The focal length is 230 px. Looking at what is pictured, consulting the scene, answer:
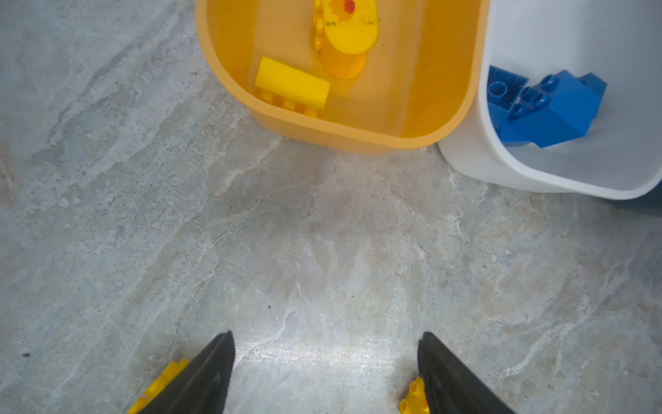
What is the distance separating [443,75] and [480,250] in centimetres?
14.7

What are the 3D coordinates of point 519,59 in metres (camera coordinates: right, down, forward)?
(0.186, -0.137, 0.222)

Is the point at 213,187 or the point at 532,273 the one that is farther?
the point at 532,273

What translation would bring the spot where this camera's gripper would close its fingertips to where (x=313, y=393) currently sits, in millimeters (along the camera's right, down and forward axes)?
(-9, 88, 95)

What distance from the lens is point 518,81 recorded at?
181 millimetres

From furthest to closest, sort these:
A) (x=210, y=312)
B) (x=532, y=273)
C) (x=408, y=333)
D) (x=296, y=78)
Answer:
(x=532, y=273)
(x=408, y=333)
(x=210, y=312)
(x=296, y=78)

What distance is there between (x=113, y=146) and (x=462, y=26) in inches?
10.14

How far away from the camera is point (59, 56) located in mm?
166

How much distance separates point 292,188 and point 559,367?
0.305 metres

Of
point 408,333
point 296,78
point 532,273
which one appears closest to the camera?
point 296,78

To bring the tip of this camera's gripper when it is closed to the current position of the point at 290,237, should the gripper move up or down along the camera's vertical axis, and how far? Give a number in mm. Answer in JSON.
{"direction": "up", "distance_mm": 32}

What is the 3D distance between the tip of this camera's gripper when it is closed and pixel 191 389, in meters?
0.047

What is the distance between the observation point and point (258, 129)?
186 mm

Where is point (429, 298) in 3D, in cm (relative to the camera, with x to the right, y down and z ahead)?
(9.3, 7.2, 20.6)

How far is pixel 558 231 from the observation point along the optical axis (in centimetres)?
22.9

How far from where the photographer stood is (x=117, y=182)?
0.170 m

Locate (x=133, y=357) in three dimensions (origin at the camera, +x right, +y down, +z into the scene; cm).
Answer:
(-14.1, 10.0, 16.9)

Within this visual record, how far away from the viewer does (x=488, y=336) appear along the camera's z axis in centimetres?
21.5

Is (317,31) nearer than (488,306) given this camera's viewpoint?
Yes

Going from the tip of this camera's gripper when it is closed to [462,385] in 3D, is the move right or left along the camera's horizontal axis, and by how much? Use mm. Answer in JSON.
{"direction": "right", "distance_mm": 40}

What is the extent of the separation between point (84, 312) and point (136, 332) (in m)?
0.037

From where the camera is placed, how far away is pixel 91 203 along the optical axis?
0.549 ft

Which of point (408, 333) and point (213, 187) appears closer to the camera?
point (213, 187)

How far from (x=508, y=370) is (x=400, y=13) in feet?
1.046

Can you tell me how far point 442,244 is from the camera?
20.9 cm

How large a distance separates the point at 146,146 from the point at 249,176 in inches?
3.04

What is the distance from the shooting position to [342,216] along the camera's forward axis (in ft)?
0.641
